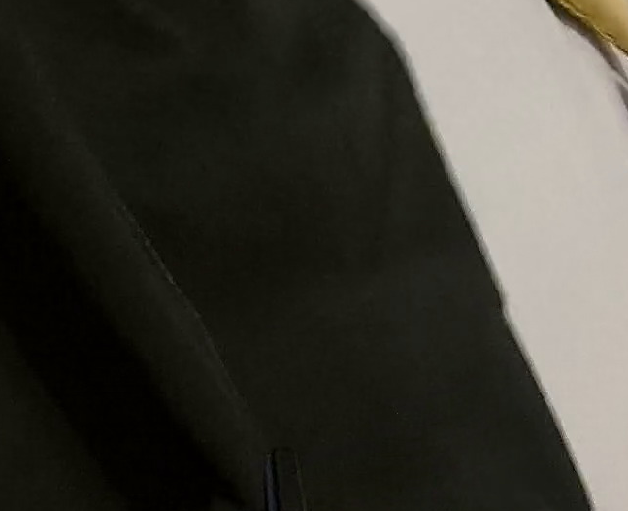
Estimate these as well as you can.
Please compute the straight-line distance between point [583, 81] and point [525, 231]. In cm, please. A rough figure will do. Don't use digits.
forty-five centimetres
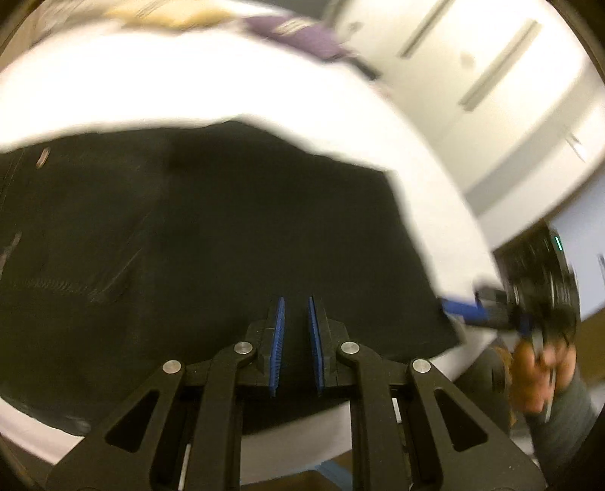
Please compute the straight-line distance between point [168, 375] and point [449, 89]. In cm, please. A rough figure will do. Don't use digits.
two hundred three centimetres
